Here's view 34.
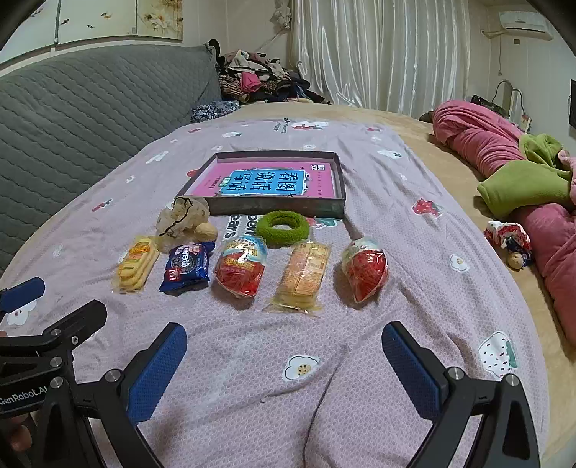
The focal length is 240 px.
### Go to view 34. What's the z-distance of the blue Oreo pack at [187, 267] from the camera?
10.6 inches

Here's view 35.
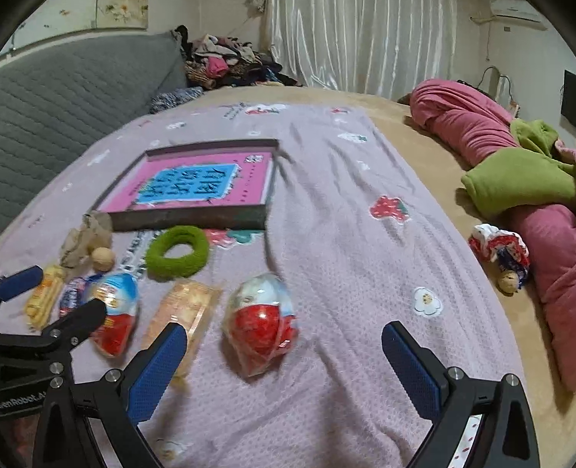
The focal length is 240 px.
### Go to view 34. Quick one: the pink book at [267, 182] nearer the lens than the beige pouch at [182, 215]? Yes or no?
No

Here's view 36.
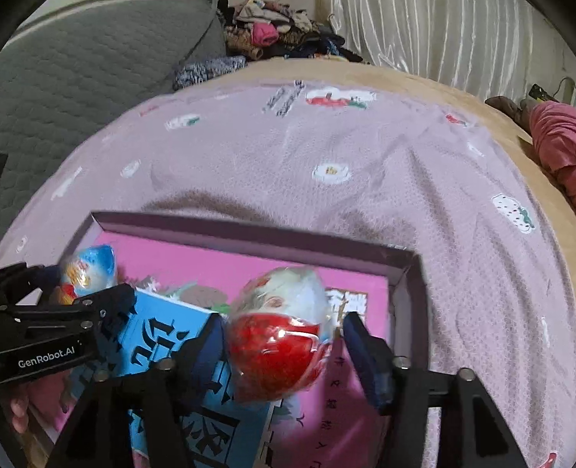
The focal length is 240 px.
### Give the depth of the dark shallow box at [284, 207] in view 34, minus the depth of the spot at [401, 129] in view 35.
-11.8 inches

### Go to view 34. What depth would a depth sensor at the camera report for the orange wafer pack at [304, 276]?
9.4 inches

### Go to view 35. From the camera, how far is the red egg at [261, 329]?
5.5 inches

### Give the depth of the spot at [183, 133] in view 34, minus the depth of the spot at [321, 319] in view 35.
26.9 inches

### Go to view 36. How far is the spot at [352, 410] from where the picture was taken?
3.9 inches

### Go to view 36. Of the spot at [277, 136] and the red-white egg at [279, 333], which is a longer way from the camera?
The spot at [277, 136]

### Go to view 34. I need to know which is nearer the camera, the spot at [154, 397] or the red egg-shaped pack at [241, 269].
The spot at [154, 397]

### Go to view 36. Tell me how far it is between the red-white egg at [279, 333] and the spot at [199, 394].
1.5 inches

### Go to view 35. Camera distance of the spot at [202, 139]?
20.1 inches

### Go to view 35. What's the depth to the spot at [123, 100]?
32.2 inches

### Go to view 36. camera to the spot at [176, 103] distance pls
18.9 inches

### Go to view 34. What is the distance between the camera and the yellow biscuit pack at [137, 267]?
10.2 inches

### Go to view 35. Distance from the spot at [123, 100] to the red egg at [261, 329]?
50.7 inches

